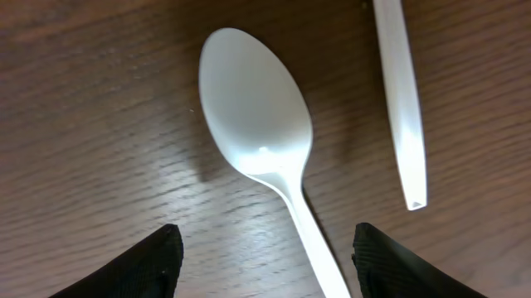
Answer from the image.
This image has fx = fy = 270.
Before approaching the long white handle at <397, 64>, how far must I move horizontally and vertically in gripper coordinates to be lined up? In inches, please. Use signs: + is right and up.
[1.9, 2.3]
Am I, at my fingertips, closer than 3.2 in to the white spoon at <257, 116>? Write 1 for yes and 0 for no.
1
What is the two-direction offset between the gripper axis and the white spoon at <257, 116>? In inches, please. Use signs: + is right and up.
[-0.1, 1.6]
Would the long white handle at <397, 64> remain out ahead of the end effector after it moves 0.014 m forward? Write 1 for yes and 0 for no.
1
